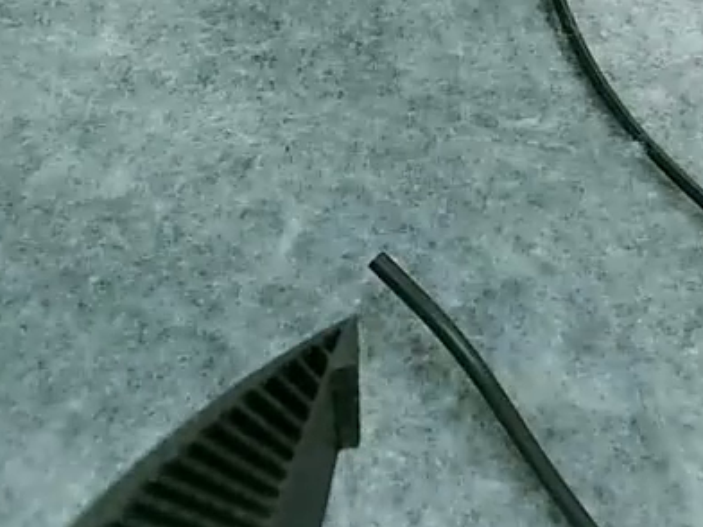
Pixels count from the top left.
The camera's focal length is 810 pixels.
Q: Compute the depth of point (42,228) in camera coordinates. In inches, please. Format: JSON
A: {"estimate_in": 7.3}
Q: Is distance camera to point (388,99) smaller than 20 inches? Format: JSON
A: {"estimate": true}
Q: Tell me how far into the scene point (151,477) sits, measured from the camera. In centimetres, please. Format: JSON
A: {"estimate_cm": 9.5}
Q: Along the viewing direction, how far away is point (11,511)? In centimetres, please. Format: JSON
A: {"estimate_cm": 17.3}
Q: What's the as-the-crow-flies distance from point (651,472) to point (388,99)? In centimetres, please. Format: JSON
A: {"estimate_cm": 10.4}
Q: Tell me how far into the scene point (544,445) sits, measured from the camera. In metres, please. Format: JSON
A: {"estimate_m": 0.177}
